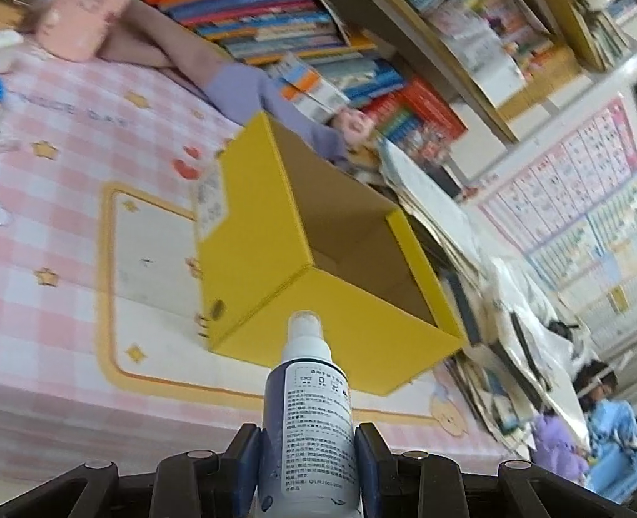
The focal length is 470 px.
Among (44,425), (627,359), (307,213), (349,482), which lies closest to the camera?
(349,482)

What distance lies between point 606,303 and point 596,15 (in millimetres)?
2297

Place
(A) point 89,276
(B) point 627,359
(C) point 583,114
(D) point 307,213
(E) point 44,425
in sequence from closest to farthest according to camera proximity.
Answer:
(E) point 44,425 < (A) point 89,276 < (D) point 307,213 < (C) point 583,114 < (B) point 627,359

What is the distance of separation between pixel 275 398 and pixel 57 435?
0.206 meters

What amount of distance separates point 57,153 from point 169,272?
0.155 metres

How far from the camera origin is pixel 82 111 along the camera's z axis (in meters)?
0.433

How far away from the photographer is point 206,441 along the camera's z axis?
1.045 ft

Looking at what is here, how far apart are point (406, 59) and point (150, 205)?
2.630ft

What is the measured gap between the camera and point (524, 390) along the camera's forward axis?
2.307ft

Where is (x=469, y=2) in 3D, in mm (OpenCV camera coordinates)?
(278, -489, 752)

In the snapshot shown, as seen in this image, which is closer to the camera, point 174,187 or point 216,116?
point 174,187

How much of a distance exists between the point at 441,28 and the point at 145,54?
51.9 cm

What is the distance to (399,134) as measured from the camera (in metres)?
1.081

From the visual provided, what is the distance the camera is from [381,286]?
0.570 meters

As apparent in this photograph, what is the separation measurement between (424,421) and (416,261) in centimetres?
19.9

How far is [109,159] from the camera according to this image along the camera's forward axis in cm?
41.9

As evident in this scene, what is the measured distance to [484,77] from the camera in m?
0.846

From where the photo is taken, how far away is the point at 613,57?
838 mm

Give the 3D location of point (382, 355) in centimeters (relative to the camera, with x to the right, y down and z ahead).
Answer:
(6.0, 9.0, 43.2)

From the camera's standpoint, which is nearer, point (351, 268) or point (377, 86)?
point (351, 268)

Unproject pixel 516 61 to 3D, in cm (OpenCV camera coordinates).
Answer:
(39.8, -41.4, 83.6)

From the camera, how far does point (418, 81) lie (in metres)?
0.962

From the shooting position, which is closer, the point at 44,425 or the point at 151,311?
the point at 44,425
